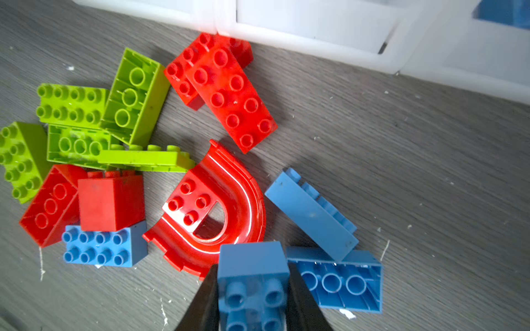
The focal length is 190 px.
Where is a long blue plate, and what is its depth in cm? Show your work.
Pixel: (311, 213)
Opposite edges: (276, 178), (351, 250)
Size in pixels = √((351 − 276)² + (250 − 178)²) = 104 px
Actual size ≈ 6.4 cm
Distance = focal length × actual size / size in pixels = 190 × 6.4 / 104 = 11.7 cm
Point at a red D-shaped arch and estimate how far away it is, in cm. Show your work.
Pixel: (246, 194)
Opposite edges: (177, 270), (249, 172)
Size in pixels = √((249 − 177)² + (270 − 172)²) = 122 px
Actual size ≈ 9.3 cm
Distance = focal length × actual size / size in pixels = 190 × 9.3 / 122 = 14.5 cm
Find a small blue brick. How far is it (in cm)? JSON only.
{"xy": [252, 258], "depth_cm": 8.3}
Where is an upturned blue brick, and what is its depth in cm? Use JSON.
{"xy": [335, 282], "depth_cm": 13.1}
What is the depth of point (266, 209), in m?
0.155
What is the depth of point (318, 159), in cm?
14.7
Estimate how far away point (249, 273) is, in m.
0.076
